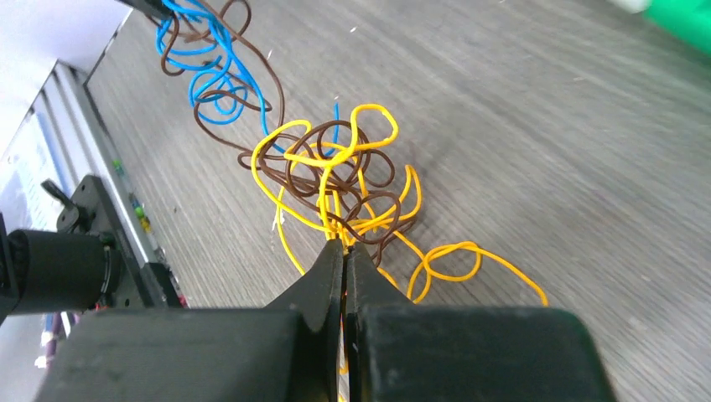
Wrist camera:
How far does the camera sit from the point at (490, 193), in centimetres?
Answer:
17.0 cm
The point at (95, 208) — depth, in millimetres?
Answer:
325 mm
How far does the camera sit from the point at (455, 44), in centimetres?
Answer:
19.2 cm
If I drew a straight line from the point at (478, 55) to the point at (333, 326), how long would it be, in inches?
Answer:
6.7 in
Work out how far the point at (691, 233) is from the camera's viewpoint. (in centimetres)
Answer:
13.3 cm
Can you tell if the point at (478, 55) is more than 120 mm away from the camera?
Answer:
yes
